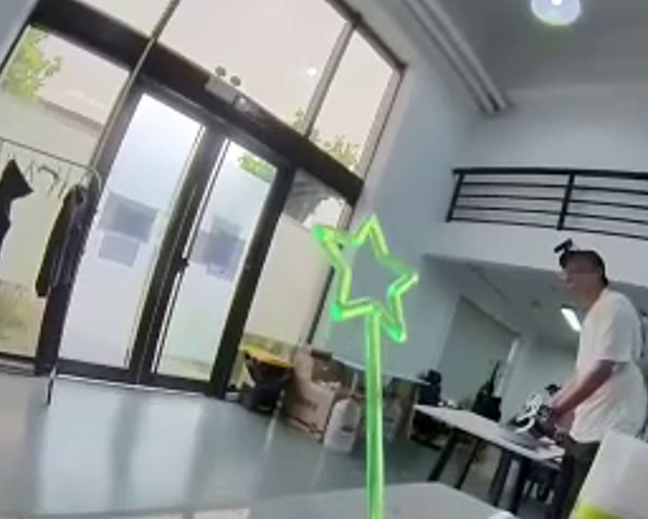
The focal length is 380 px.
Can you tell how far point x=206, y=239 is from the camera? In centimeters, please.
345.1 cm.
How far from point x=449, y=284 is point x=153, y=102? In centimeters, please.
423.5 cm.
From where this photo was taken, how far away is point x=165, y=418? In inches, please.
100.5 in.
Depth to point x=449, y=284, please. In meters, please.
5.354 m.
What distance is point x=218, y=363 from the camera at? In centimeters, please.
352.9 cm.
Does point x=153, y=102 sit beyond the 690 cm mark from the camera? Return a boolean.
False
